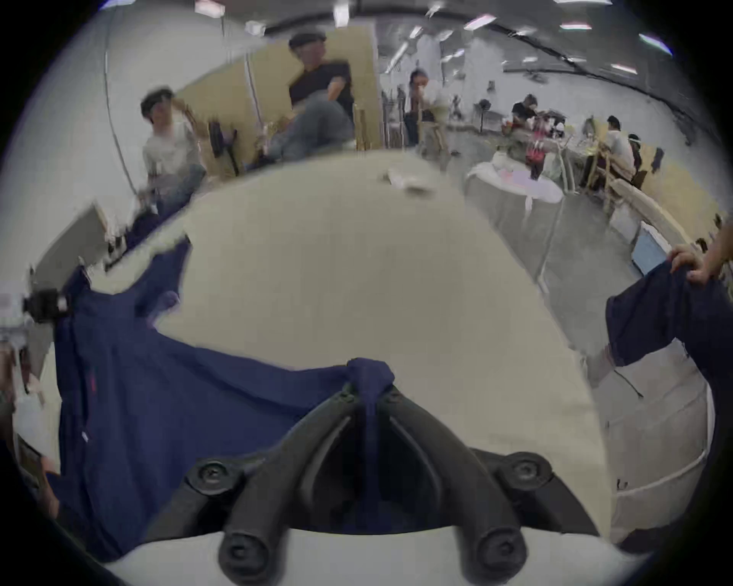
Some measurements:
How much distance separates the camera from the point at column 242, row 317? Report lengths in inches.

~8.3 inches

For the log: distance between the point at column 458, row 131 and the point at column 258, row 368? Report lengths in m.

~7.393 meters

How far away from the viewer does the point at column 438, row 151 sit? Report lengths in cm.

~265.2 centimeters

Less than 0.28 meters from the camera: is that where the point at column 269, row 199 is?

no

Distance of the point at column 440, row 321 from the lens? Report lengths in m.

~0.189 meters

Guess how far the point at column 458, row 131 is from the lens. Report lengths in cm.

~492.3 centimeters

